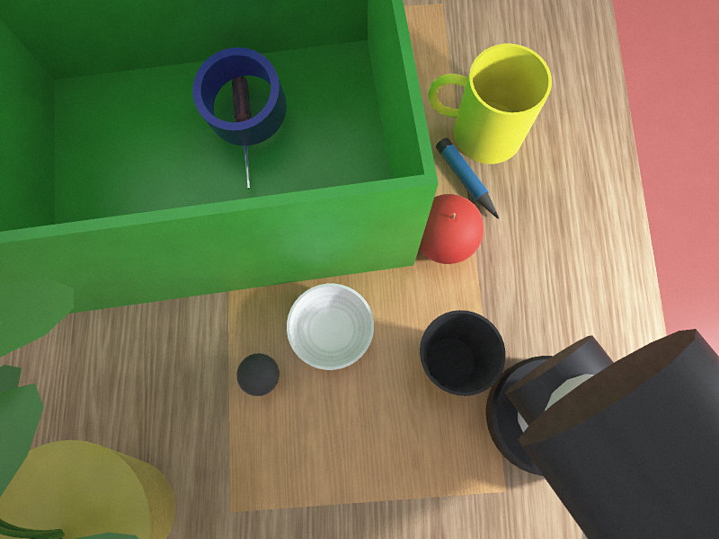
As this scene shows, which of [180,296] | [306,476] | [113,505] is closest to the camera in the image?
[113,505]

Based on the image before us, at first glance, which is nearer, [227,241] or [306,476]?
[227,241]

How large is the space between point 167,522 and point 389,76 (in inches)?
18.22

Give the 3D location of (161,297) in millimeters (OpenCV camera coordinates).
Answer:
(-211, 30, 615)

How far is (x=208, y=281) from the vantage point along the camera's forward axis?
58.2cm

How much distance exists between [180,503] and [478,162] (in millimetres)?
485

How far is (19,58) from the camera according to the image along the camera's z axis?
0.621m

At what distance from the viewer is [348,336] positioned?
610 mm

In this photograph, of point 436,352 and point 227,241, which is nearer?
point 227,241

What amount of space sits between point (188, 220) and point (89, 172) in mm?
315

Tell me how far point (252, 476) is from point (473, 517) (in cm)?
22.2

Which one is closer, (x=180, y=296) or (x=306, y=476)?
(x=306, y=476)

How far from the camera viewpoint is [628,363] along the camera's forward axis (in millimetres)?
261

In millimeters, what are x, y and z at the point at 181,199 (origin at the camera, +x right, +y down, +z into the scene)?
(-201, -79, 654)

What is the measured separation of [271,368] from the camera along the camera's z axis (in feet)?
1.874

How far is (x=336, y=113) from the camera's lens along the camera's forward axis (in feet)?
2.237

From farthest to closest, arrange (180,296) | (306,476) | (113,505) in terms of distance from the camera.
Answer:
(180,296)
(306,476)
(113,505)

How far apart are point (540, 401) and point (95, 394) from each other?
1.453 ft

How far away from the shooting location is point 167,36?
653 millimetres

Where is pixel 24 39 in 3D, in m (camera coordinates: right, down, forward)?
(-0.364, -0.249, 0.627)

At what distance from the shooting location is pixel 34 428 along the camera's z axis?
0.290 m

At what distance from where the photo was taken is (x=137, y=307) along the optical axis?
62.5 centimetres

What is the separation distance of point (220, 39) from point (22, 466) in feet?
1.593
